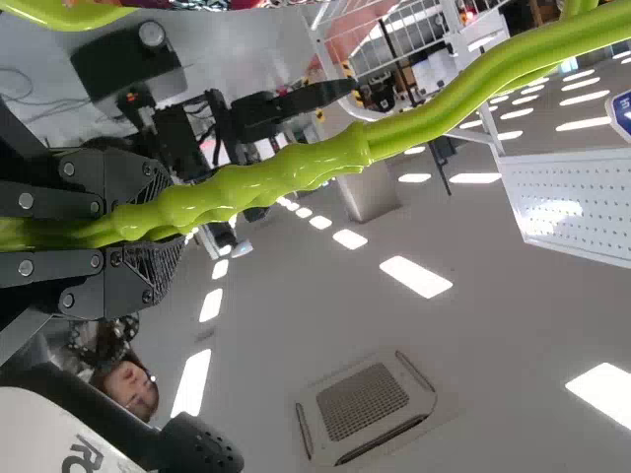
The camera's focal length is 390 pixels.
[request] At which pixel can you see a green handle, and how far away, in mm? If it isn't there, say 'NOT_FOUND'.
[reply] (296, 168), 116 mm
